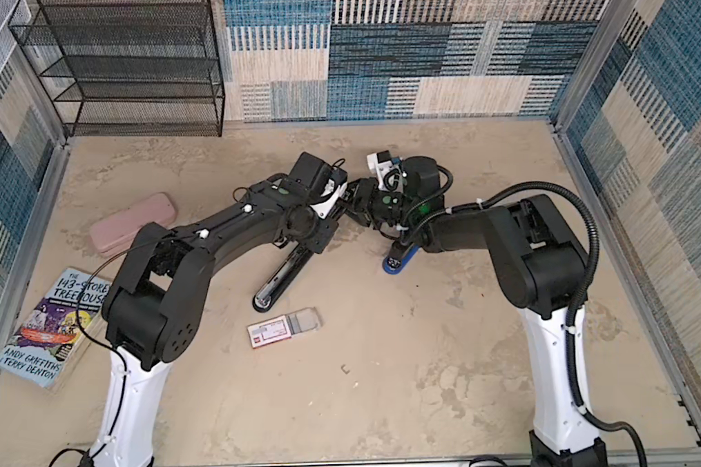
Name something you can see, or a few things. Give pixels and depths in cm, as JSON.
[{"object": "red white staple box", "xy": [273, 330], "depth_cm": 90.5}, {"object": "black mesh shelf rack", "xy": [116, 58], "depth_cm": 112.5}]
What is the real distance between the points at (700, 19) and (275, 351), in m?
0.891
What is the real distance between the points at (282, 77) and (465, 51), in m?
0.408
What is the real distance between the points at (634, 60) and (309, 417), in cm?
91.0
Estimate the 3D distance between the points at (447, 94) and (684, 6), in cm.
47.1
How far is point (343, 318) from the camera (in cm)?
93.1
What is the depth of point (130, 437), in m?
0.608
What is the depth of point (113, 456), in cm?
61.9
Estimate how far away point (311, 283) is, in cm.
98.2
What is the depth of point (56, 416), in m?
0.832
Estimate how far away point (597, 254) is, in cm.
57.9
